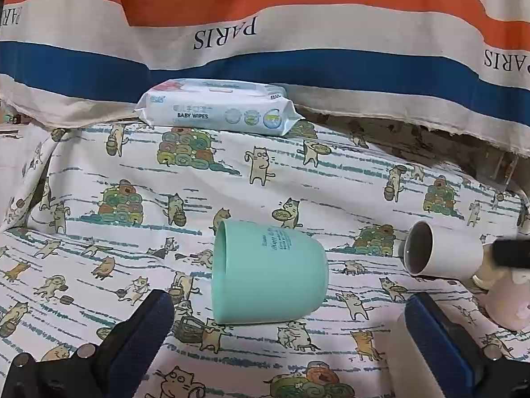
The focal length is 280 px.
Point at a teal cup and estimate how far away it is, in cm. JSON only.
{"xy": [270, 274], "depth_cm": 20.3}
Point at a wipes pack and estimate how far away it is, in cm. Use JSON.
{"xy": [215, 104], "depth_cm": 31.5}
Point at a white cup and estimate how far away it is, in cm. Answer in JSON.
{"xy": [434, 252], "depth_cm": 33.4}
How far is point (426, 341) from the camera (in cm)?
8.5
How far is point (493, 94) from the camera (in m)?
0.365
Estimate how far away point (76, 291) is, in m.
0.211
